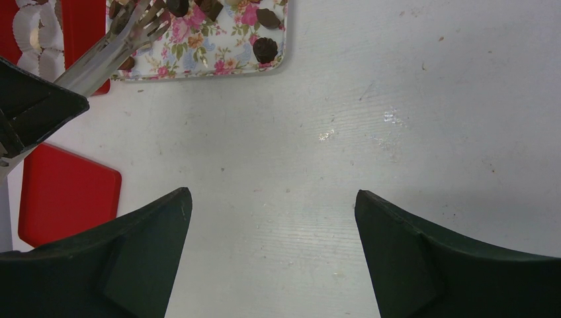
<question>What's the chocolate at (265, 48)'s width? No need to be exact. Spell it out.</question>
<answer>One inch</answer>
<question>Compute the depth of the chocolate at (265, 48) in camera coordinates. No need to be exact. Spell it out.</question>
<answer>Thirteen inches</answer>
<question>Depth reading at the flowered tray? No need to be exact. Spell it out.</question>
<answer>Fifteen inches</answer>
